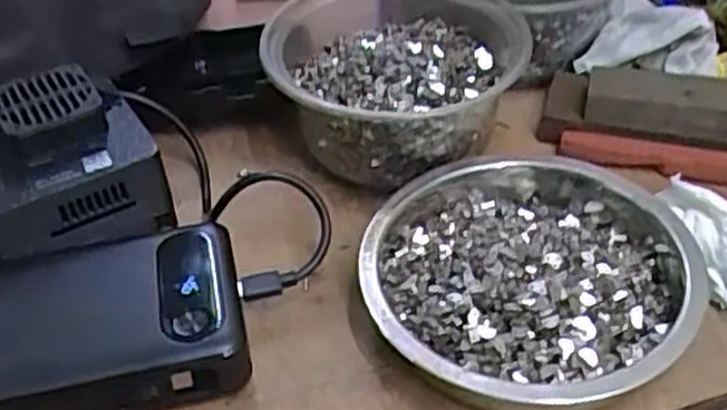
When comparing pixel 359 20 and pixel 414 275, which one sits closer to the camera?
pixel 414 275

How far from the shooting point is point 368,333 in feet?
1.051

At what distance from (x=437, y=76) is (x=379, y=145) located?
0.041 metres

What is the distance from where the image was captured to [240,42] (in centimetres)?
45.0

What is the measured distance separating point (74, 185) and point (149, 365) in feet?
0.300

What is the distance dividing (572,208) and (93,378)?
0.661 ft

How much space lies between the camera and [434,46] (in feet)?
1.217

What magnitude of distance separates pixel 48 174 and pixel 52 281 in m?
0.047

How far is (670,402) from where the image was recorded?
0.965 ft

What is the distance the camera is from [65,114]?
1.161 feet

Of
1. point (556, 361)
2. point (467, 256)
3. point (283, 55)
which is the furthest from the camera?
point (283, 55)

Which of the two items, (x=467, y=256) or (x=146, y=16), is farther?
(x=146, y=16)

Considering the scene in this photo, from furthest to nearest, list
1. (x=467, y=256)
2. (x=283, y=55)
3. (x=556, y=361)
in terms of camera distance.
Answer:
1. (x=283, y=55)
2. (x=467, y=256)
3. (x=556, y=361)

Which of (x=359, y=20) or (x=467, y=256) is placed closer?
(x=467, y=256)

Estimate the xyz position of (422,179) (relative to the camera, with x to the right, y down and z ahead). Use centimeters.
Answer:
(2.4, -1.0, 34.8)

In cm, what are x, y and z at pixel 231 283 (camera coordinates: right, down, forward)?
(-5.3, 3.2, 33.8)

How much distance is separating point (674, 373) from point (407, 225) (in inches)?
4.59

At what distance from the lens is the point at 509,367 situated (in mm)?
284

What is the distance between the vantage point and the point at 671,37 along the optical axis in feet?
1.282

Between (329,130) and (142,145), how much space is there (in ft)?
0.259

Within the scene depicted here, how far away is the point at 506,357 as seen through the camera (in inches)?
11.25

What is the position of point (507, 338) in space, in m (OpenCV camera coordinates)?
(0.049, 0.046, 0.288)

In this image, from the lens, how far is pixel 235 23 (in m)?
0.443
